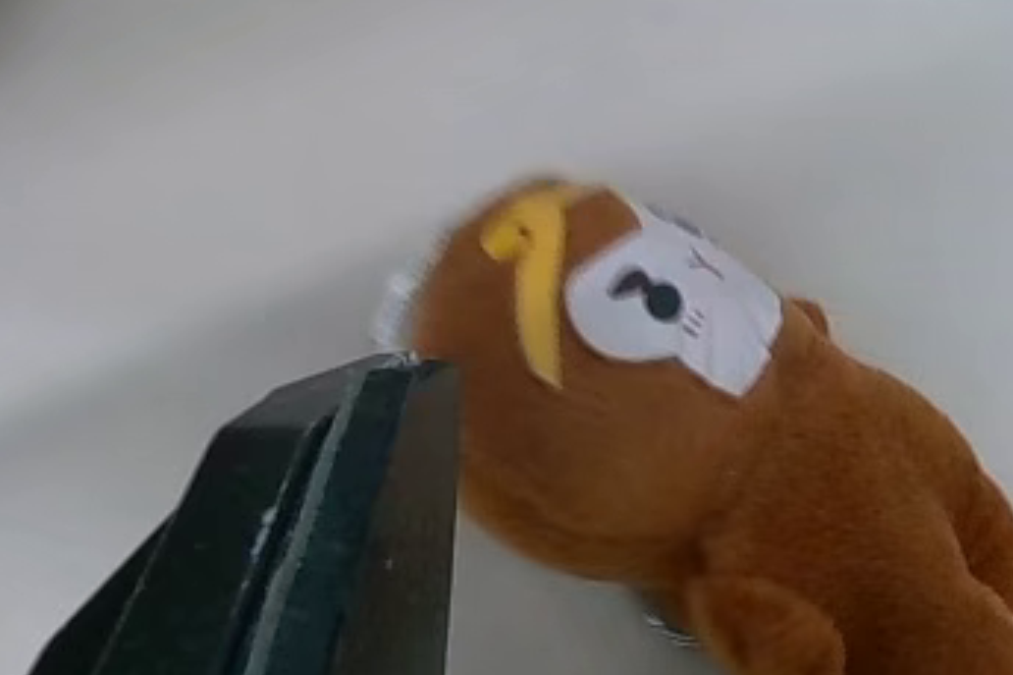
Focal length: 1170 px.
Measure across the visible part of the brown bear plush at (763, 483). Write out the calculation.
Real span: about 4.9 cm
Edges: (674, 628), (845, 352)
Apparent span = sqrt((845 - 674)^2 + (628 - 352)^2) = 325 px
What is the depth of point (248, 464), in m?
0.072
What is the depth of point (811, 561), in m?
0.152
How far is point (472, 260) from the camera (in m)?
0.156
